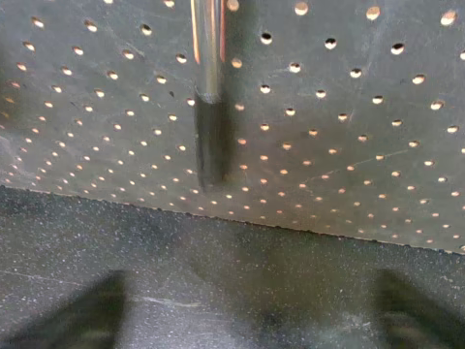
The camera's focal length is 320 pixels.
Need depth of the pegboard at pixel (393, 95) from the camera. (in centimeters) Roughly is fine.
Answer:
About 15 centimetres
Gripper needs to go left or right to reach the pegboard at pixel (393, 95)?
Answer:
Right
Does the hand have to go higher or lower in its camera image to point at the pegboard at pixel (393, 95)?
Answer:
Up
